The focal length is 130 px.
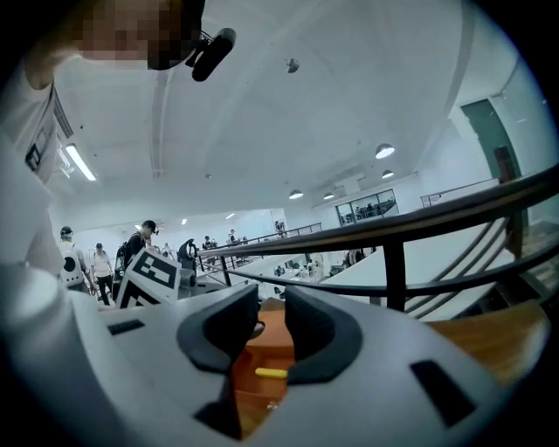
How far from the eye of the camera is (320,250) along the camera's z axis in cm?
45.6

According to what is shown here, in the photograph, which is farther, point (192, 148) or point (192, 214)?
point (192, 214)

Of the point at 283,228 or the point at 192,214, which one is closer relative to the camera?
the point at 192,214

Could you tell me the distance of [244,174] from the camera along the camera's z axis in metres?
4.416

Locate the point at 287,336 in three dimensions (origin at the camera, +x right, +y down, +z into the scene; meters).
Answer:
(0.036, 0.278, 0.266)

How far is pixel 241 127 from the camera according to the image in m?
2.523

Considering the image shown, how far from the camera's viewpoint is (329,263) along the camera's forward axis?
681.7 centimetres

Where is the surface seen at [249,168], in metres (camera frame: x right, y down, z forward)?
(-0.780, -1.836, 4.134)

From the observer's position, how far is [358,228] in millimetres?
344

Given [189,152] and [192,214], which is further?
[192,214]

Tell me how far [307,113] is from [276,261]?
16.098 feet

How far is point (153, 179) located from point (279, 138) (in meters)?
3.768

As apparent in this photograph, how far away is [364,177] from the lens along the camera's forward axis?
194.53 inches

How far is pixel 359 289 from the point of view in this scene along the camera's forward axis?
0.374 m

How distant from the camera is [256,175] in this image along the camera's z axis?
15.329 feet

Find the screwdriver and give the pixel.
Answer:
[272,374]

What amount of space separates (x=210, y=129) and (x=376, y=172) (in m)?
6.238

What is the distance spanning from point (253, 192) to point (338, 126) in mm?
3499
